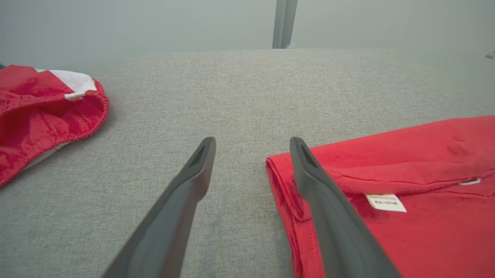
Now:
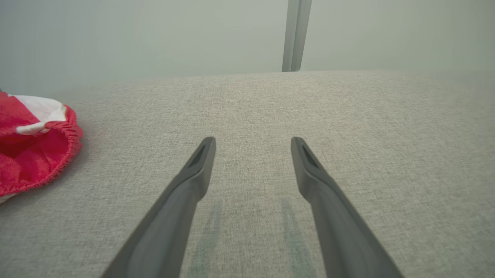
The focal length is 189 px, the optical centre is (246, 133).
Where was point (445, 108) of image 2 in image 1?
[394, 84]
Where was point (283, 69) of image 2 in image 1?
[273, 44]
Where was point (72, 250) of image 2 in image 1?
[120, 174]
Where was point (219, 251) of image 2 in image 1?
[216, 172]
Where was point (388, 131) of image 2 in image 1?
[342, 100]
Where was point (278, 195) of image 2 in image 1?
[255, 141]
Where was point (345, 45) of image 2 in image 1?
[333, 22]
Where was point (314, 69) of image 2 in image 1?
[303, 45]
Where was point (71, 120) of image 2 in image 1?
[100, 89]
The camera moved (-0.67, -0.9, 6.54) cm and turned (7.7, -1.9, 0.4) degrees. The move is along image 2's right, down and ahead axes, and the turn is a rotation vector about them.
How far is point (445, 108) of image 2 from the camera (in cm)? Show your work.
In image 1: (394, 84)
Lens distortion: too large to triangulate
Estimated depth: about 22.2 cm
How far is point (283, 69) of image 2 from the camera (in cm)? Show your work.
In image 1: (273, 44)
Lens distortion: small
Without the rotation = (273, 44) rotated by (-7.7, 1.9, -0.4) degrees = (277, 73)
Disparity in x = 277 - 283 = -6 px, too small to triangulate
Estimated depth: about 64.2 cm
